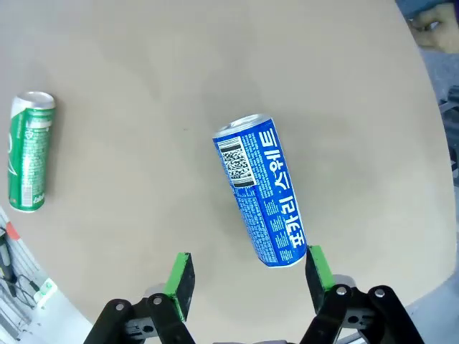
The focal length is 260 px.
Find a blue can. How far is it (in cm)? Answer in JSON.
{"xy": [262, 190], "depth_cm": 19.4}
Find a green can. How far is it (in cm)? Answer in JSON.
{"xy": [28, 161], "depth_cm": 21.0}
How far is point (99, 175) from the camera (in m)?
0.25
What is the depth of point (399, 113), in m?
0.21
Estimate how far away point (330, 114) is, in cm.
21.4
